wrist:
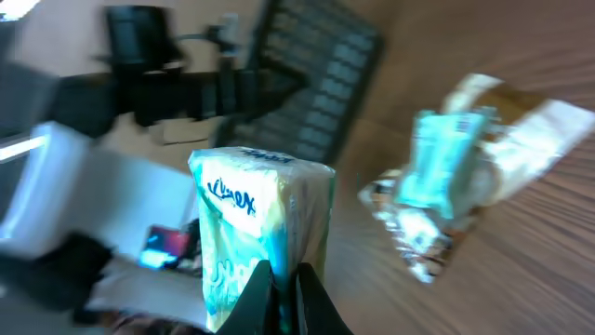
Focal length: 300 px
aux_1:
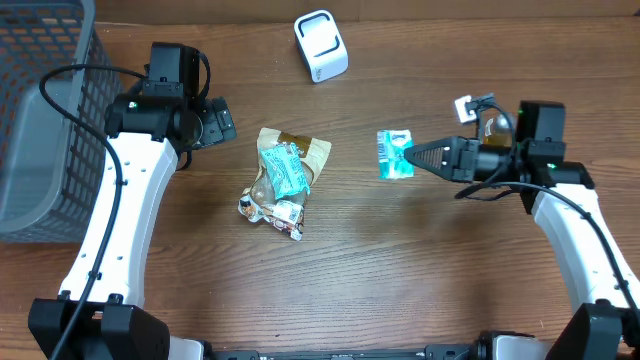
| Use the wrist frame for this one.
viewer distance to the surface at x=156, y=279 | 0.46 metres |
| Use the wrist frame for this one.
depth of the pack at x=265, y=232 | 0.09 metres |
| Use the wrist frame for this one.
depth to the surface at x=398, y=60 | 0.57 metres |
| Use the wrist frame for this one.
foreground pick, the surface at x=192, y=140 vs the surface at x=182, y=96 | the surface at x=182, y=96 |
